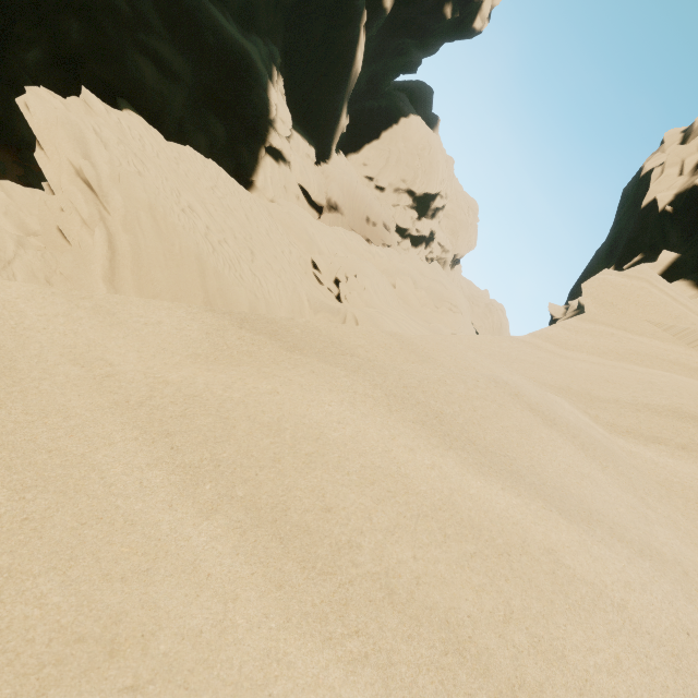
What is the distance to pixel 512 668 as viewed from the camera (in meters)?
1.00

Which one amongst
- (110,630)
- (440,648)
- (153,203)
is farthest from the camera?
(153,203)

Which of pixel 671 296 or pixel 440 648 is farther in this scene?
pixel 671 296

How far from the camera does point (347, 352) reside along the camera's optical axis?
6.62 ft

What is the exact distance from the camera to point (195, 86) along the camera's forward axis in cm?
1931

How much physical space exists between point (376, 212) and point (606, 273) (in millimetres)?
38513

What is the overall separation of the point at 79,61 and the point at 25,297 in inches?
737

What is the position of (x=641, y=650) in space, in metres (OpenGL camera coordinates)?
(0.97, -1.00, -1.16)

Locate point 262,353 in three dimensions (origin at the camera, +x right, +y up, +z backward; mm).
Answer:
(-450, -25, -1811)

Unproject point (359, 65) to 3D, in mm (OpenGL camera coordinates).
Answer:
(977, 26685, -32906)

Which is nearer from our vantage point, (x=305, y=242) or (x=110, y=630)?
(x=110, y=630)

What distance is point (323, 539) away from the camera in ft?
3.62

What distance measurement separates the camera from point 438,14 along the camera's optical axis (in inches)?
1483

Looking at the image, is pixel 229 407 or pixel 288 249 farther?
pixel 288 249

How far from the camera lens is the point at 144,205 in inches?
339

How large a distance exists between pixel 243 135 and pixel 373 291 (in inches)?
602

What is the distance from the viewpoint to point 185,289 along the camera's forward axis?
8.75 meters

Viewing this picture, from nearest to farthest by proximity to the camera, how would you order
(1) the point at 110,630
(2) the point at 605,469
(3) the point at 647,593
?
(1) the point at 110,630
(3) the point at 647,593
(2) the point at 605,469

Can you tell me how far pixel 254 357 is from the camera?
1782 millimetres

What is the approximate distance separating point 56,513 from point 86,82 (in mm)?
19590

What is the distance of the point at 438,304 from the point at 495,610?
2275 cm

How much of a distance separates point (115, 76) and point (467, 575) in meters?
20.8

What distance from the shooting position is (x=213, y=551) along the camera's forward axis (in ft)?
3.34
